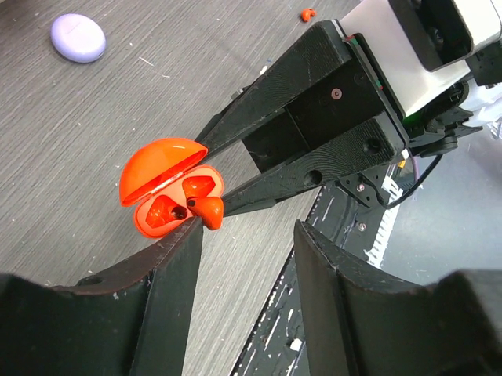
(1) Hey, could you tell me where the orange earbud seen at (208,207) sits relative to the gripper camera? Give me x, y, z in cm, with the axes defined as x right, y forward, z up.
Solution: [-2.1, 14.8, -0.9]
